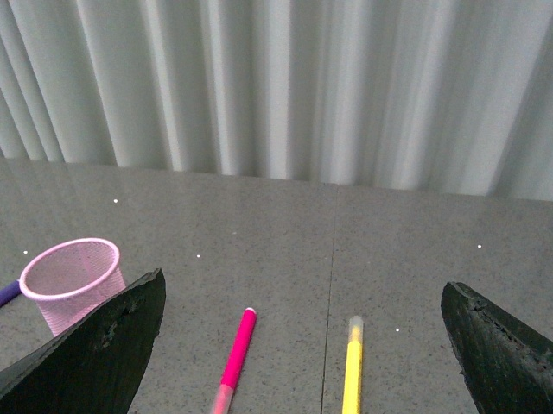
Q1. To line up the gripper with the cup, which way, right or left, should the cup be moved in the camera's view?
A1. Right

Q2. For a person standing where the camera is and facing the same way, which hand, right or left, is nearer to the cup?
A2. Left

